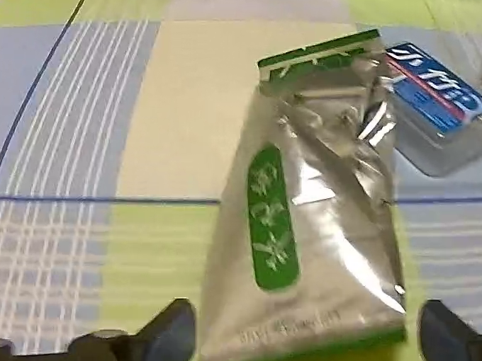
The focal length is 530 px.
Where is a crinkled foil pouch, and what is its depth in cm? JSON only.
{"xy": [312, 212], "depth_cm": 20.4}
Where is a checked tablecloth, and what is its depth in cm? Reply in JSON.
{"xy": [36, 184], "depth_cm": 24.8}
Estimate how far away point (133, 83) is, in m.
0.311
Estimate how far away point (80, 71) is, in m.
0.315
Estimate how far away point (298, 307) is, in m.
0.192
